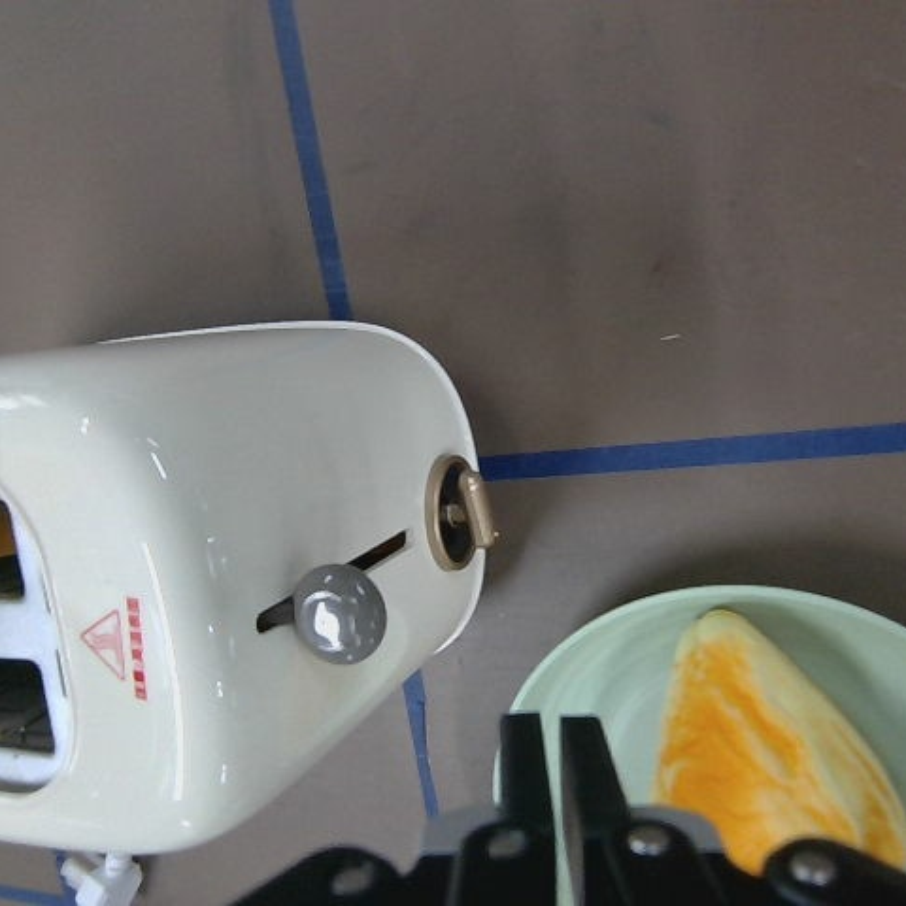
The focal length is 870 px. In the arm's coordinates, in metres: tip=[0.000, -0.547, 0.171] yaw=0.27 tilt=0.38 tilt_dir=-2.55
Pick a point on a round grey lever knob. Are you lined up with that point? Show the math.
Round grey lever knob: pixel (338, 603)
Spot straight below the gripper: (686, 515)
Offset right in the picture ≈ -0.061 m
Offset up in the picture ≈ 0.014 m, after correcting for the viewing angle (in raw pixels, the point is below the landing spot)
Picture right, in the arm's axes = (cos(yaw), sin(yaw)) = (cos(0.27), sin(0.27)) = (0.964, 0.267)
Picture up, in the arm's axes = (-sin(yaw), cos(yaw)) = (-0.267, 0.964)
Move = offset right × picture right + offset up × picture up = -0.061 × (0.964, 0.267) + 0.014 × (-0.267, 0.964) = (-0.063, -0.003) m
New position = tip + move = (0.000, -0.547) + (-0.063, -0.003) = (-0.063, -0.550) m
Length of the move = √((-0.063)² + (-0.003)²) = 0.063 m
Lined up (within 0.02 m)? 0.063 ≥ 0.02, so no
